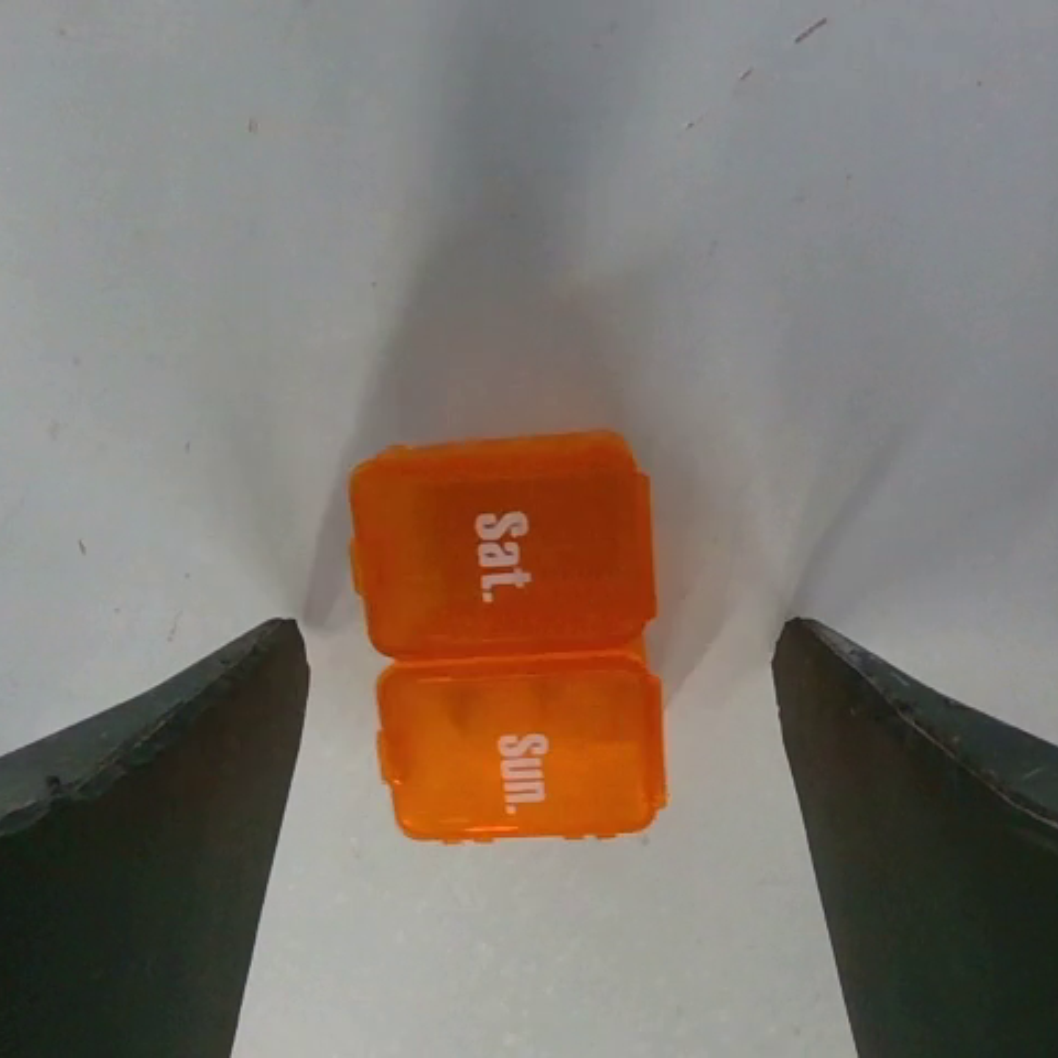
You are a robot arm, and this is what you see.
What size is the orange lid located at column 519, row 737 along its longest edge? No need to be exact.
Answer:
40 millimeters, roughly.
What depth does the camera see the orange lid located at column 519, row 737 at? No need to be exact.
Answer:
Close to 134 millimeters.
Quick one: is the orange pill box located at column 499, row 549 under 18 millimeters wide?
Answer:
No
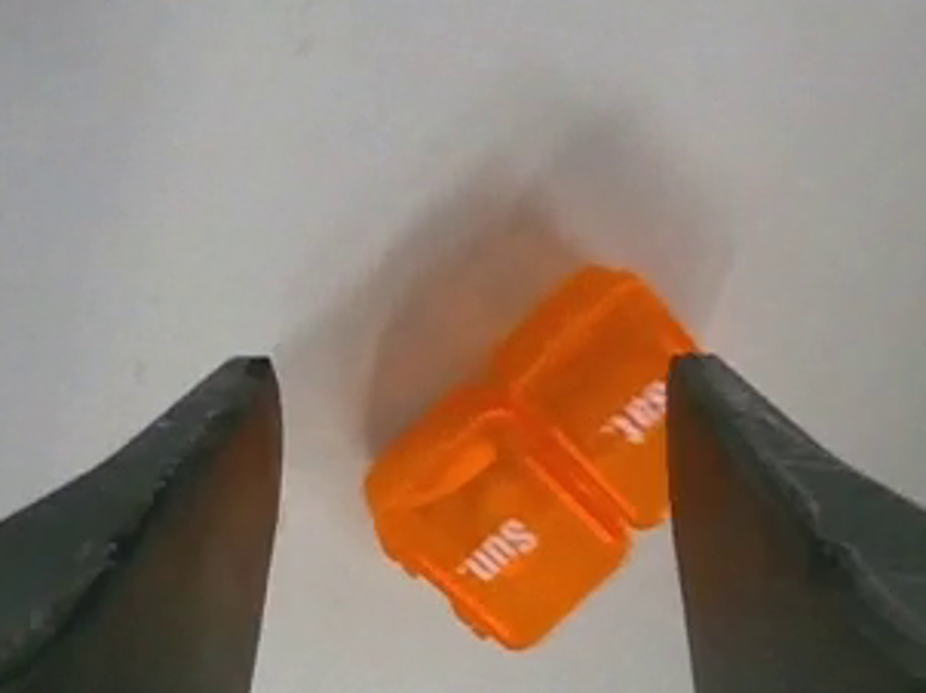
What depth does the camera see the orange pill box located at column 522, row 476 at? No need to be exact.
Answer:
Close to 214 millimeters.
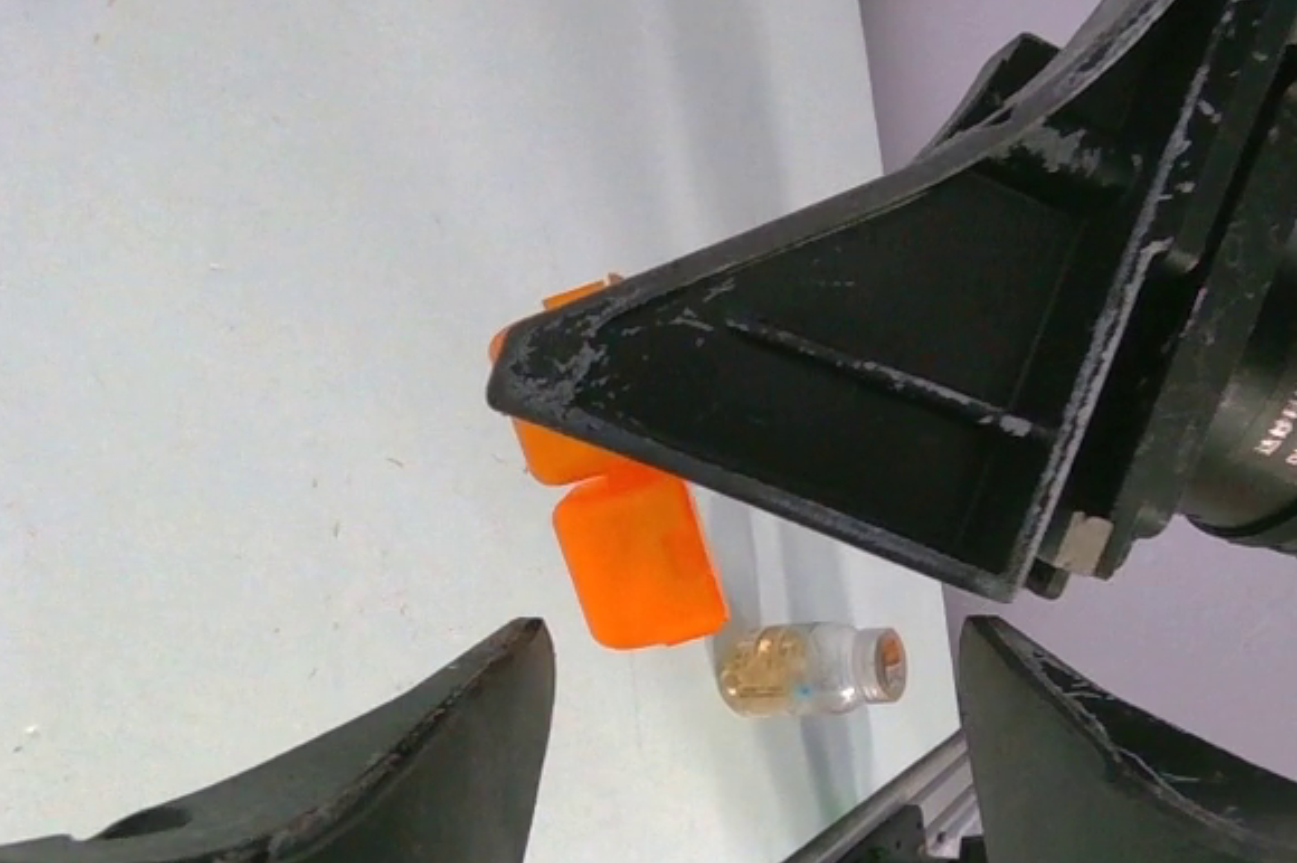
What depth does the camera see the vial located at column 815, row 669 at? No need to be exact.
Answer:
Close to 505 millimeters.
